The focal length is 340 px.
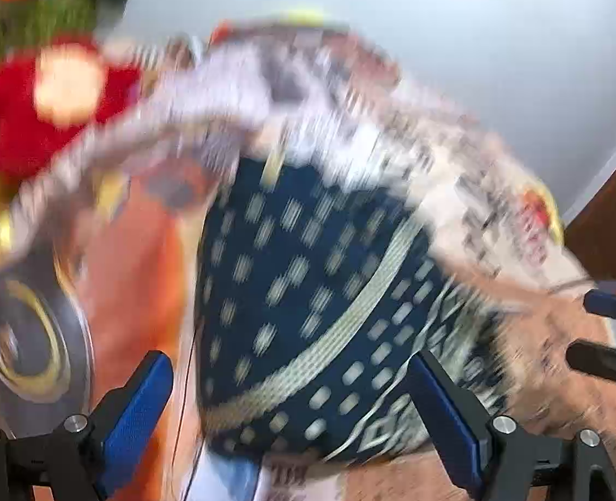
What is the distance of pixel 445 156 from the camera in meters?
0.445

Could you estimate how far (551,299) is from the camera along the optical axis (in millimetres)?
373

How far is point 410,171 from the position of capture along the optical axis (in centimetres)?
42.6

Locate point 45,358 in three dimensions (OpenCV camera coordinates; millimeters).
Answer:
(-166, 67, 156)

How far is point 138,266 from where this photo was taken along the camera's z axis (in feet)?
0.727

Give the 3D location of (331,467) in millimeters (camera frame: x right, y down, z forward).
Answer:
(19, 157, 206)

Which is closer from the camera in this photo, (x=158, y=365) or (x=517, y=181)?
(x=158, y=365)

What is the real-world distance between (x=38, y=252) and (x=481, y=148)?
0.711m

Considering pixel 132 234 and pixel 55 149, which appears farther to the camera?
pixel 55 149

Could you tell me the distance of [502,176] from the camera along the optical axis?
0.555 meters

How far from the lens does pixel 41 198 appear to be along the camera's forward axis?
215mm

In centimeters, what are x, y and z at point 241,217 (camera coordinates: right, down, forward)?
(-4.5, -2.3, 22.5)

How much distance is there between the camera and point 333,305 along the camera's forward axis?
0.217 meters

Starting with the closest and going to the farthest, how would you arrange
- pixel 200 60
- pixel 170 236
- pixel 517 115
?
1. pixel 170 236
2. pixel 200 60
3. pixel 517 115

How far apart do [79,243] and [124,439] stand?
184 mm

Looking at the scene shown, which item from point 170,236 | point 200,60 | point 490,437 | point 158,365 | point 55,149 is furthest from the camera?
point 200,60

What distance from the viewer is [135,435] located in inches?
2.96

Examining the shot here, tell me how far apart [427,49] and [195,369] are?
1.629 meters

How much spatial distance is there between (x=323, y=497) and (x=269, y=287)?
0.160m

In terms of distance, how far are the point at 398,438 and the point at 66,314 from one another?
0.743 feet

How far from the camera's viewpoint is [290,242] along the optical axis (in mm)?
222

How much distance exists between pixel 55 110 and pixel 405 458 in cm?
53.2

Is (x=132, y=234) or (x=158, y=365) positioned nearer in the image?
(x=158, y=365)
